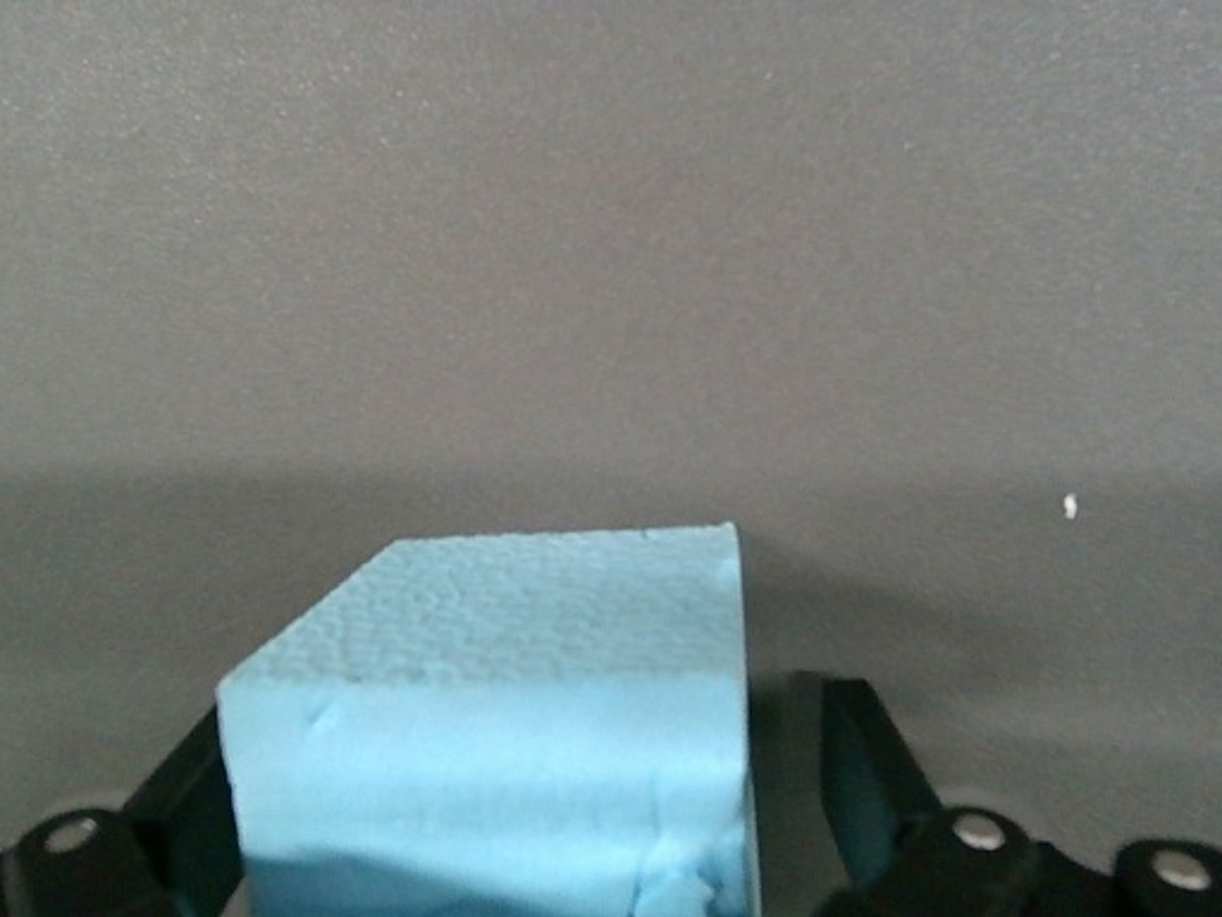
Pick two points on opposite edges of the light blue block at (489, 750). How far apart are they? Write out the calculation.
True size ≈ 5.9 cm
Endpoints: (228, 763), (745, 739)
Apparent size = √((745 − 228)² + (763 − 739)²) = 518 px
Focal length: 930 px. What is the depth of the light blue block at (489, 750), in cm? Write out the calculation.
Distance from the camera = focal length × true size / apparent size = 930 × 5.9 / 518 = 10.6 cm
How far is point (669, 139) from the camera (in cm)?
14.6
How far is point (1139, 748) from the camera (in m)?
0.15
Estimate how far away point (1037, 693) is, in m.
0.15
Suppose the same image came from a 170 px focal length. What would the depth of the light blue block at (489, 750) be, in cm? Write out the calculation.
Distance from the camera = focal length × true size / apparent size = 170 × 5.9 / 518 = 1.9 cm
